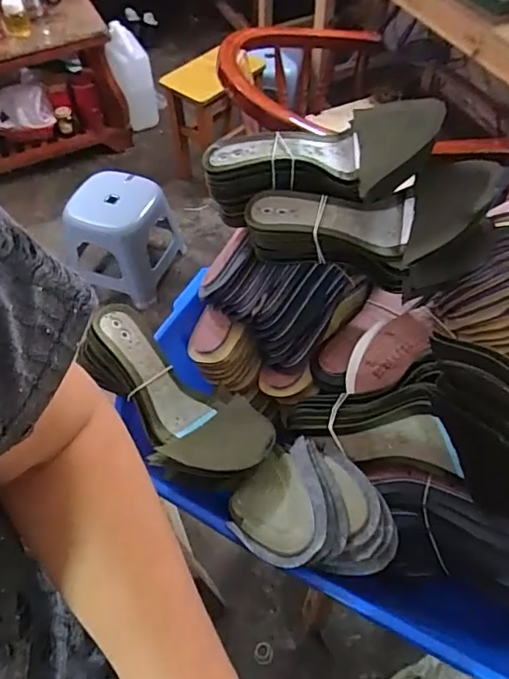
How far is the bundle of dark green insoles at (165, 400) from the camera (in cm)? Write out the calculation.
Endpoints: (86, 332), (254, 469)
Actual size ≈ 23.5 cm
Size in pixels = √((254 - 86)² + (469 - 332)²) = 217 px
Focal length ≈ 510 px
Depth = focal length · actual size / size in pixels = 510 · 23.5 / 217 = 55.2 cm
